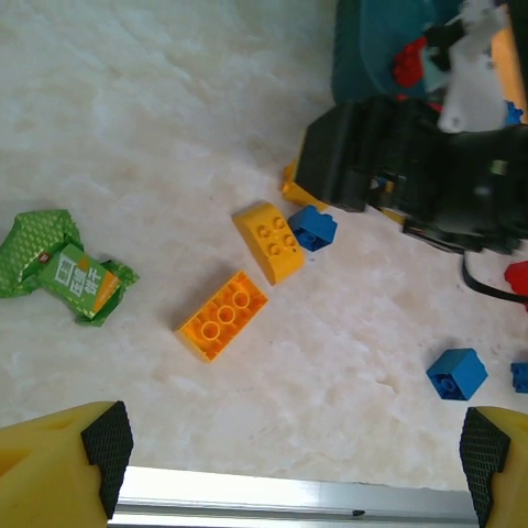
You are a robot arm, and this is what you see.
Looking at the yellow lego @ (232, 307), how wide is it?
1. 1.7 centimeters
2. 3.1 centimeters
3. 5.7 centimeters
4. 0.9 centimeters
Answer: 2. 3.1 centimeters
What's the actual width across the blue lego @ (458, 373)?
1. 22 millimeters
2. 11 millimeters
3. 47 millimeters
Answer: 3. 47 millimeters
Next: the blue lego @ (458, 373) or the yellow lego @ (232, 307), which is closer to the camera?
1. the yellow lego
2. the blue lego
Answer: 1. the yellow lego
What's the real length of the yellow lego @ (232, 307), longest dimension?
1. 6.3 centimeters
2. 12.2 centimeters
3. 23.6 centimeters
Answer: 1. 6.3 centimeters
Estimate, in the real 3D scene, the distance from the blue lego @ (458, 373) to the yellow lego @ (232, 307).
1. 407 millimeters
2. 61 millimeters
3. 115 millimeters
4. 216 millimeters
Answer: 4. 216 millimeters
